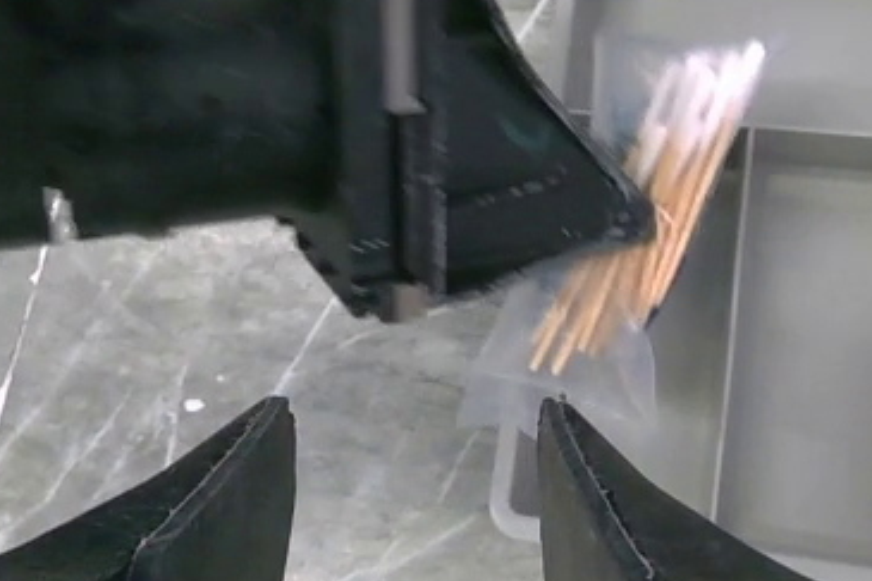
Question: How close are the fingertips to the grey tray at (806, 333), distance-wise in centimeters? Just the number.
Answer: 23.0

